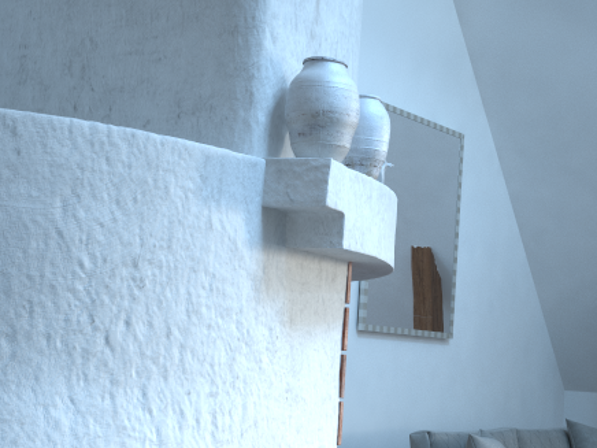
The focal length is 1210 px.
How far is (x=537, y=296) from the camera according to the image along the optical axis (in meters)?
7.94

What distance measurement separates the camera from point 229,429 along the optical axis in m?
3.10

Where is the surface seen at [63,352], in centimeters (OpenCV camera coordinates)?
(-54, 30, 282)

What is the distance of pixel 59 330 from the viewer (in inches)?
111

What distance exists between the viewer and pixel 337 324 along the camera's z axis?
3.65 m

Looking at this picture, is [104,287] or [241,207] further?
[241,207]

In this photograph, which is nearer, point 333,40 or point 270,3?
point 270,3

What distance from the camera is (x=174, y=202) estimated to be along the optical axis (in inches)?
119

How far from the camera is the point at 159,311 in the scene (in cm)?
298

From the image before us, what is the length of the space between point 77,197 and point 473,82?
184 inches

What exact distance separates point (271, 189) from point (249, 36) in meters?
0.42

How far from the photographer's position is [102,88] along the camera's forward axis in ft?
11.8

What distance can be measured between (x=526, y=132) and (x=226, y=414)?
4.56 metres

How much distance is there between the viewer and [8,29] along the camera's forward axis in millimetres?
3854

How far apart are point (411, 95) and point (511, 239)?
4.78 ft

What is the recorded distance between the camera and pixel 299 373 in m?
3.41

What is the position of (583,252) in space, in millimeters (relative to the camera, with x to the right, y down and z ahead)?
(1790, 179, 7551)

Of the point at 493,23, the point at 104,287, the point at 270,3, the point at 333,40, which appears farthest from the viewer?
the point at 493,23

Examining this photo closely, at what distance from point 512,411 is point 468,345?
29.8 inches

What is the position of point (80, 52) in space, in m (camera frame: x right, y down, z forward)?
(-0.64, -0.50, 3.66)

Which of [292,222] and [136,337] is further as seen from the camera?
[292,222]

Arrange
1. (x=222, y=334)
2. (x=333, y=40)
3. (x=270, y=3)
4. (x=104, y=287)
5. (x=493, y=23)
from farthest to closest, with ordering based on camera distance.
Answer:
1. (x=493, y=23)
2. (x=333, y=40)
3. (x=270, y=3)
4. (x=222, y=334)
5. (x=104, y=287)

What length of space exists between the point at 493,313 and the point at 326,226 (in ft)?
14.1
